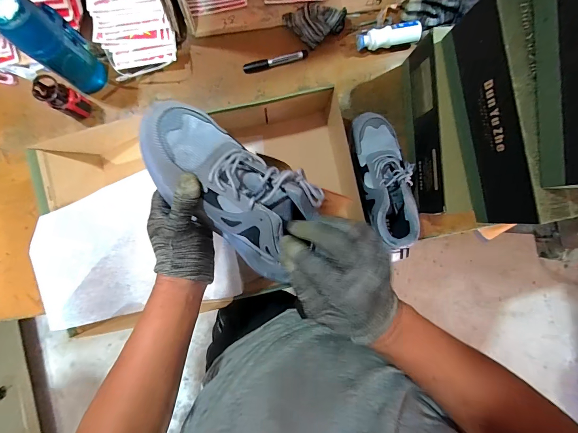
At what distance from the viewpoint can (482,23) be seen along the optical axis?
17.66 inches

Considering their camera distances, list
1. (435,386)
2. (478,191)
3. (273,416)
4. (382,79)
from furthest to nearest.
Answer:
(382,79), (478,191), (435,386), (273,416)

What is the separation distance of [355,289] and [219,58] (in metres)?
0.576

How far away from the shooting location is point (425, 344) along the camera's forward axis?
314 mm

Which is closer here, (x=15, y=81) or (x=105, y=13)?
(x=105, y=13)

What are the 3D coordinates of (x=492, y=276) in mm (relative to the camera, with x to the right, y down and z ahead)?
(981, 290, 1486)

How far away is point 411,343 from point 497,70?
1.307 ft

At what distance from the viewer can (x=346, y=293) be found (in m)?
0.275

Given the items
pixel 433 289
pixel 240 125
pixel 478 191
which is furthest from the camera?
pixel 433 289

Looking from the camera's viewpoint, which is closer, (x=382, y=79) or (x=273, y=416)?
(x=273, y=416)

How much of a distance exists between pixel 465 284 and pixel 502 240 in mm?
267

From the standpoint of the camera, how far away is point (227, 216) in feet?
1.222

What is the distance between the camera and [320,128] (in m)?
0.653

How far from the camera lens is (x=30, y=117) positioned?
618mm

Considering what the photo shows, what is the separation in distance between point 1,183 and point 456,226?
95.4cm

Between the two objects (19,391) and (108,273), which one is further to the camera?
(19,391)

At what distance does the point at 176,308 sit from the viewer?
36.0 cm

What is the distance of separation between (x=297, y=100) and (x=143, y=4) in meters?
0.314

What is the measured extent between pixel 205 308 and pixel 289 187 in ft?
0.947

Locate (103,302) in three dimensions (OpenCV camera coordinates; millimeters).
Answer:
(-318, 147, 529)

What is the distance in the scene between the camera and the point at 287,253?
0.988ft

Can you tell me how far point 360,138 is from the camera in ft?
1.962

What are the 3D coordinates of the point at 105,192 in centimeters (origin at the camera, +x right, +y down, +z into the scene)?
(-33.3, -4.3, 56.0)
